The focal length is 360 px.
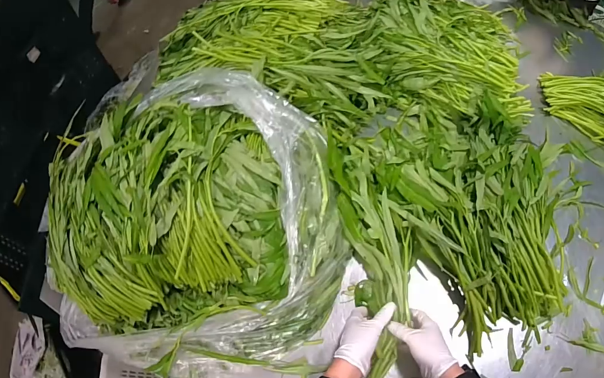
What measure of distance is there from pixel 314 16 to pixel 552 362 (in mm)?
885

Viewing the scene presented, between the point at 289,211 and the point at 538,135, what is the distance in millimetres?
559

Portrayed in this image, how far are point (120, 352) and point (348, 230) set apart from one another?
0.507 metres

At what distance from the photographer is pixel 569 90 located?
0.628m

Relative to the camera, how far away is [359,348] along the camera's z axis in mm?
437

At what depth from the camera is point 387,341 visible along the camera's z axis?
1.620 ft

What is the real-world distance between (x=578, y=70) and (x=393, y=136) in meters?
0.624

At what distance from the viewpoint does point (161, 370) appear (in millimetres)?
557

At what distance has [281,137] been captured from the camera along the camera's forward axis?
596 millimetres

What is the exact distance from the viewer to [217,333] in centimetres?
53.9

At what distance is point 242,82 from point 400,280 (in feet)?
1.412

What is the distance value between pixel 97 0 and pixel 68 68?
1866 millimetres

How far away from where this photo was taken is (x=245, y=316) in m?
0.531

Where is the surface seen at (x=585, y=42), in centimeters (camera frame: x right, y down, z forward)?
(83.5, -49.0, 78.0)

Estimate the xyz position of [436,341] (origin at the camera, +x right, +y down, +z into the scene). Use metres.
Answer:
(0.181, 0.212, 0.438)

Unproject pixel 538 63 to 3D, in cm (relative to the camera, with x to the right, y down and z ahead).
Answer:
(62.4, -36.7, 78.1)

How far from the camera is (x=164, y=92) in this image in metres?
0.699

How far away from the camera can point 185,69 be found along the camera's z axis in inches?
29.90
